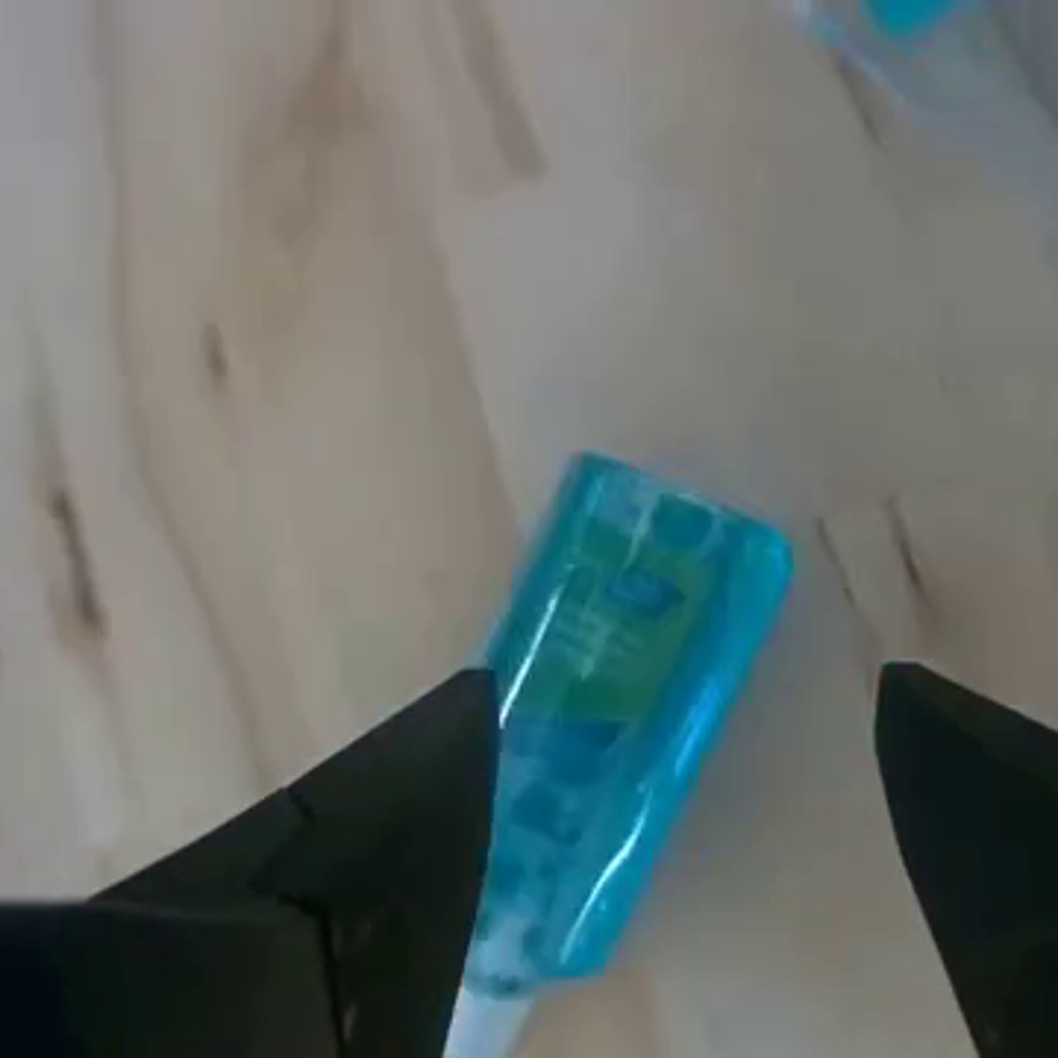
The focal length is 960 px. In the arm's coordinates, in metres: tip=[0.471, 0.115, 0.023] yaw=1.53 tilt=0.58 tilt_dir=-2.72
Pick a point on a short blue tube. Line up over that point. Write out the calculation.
Short blue tube: at (621, 677)
Going straight down, the gripper lands at: (723, 703)
Offset right in the picture ≈ -0.012 m
Offset up in the picture ≈ 0.004 m
Picture right, in the arm's axes = (cos(yaw), sin(yaw)) = (cos(1.53), sin(1.53)) = (0.041, 0.999)
Picture up, in the arm's axes = (-sin(yaw), cos(yaw)) = (-0.999, 0.041)
Move = offset right * picture right + offset up * picture up = -0.012 * (0.041, 0.999) + 0.004 * (-0.999, 0.041) = (-0.004, -0.012) m
Target = tip + move = (0.471, 0.115) + (-0.004, -0.012) = (0.467, 0.103) m
Length of the move = sqrt((-0.004)^2 + (-0.012)^2) = 0.013 m
Lined up already (within 0.02 m)? 0.013 < 0.02, so yes
